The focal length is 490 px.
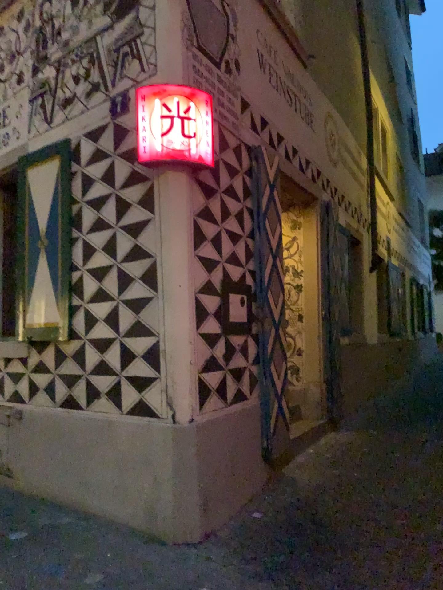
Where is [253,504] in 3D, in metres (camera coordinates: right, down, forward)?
(0.24, 1.59, 3.58)

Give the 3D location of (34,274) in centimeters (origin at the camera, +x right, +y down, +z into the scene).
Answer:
(-153, -12, 403)

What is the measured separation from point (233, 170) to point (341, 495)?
104 inches

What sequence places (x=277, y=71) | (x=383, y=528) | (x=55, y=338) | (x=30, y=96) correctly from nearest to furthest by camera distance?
1. (x=383, y=528)
2. (x=55, y=338)
3. (x=30, y=96)
4. (x=277, y=71)

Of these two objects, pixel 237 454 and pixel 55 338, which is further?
pixel 55 338

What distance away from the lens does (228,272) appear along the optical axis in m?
3.69

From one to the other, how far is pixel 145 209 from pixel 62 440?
193 centimetres

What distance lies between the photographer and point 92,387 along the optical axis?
3656 mm

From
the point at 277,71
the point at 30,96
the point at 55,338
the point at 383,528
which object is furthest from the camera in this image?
the point at 277,71

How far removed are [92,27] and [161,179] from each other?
1.59 m

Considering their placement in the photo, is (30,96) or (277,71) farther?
(277,71)

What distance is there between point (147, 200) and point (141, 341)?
3.23ft

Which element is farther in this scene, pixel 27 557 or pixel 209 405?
pixel 209 405

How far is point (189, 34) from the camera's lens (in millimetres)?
3424

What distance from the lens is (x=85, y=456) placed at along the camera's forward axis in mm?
3635

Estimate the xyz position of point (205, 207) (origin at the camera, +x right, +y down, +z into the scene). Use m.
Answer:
(-0.11, -0.58, 3.50)

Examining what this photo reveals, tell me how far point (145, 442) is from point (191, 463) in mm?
362

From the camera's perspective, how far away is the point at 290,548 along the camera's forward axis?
2.95 m

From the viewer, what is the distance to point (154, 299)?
323cm

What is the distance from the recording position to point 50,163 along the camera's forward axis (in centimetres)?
409

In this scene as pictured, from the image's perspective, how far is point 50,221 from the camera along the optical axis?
4047 mm

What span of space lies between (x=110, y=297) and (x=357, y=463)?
2.69 m

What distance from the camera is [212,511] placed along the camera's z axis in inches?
128
